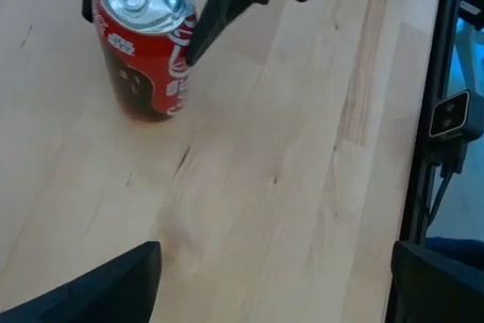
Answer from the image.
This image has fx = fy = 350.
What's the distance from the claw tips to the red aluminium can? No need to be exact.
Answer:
Approximately 0.16 m
